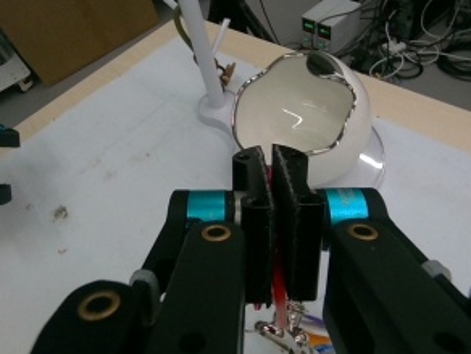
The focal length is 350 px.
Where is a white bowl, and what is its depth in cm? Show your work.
Position in the image: (302, 110)
Opposite edges: (246, 83), (366, 143)
Span in the image = sqrt((366 - 246)^2 + (143 - 83)^2) = 134 px
Real span: about 13.6 cm
Distance from the camera = focal length * real span / span in the image = 350 * 13.6 / 134 = 35.5 cm
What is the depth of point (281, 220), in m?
0.090
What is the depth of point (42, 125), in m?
0.573
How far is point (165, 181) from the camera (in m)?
0.422
